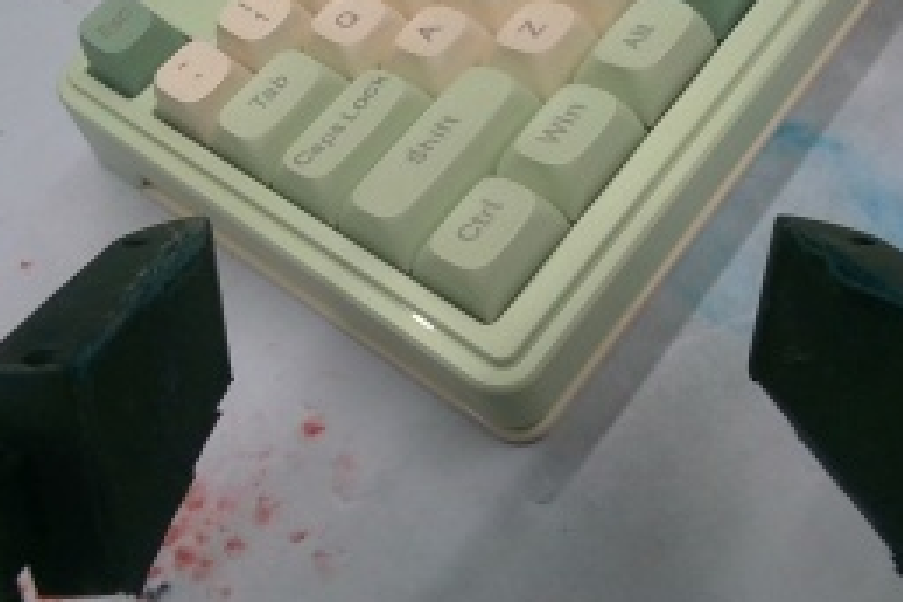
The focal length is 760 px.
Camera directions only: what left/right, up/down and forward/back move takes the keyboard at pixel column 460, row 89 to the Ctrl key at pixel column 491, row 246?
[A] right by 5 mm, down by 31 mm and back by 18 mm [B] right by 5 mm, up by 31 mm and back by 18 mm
A

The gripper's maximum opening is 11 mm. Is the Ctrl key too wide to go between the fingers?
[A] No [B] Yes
B

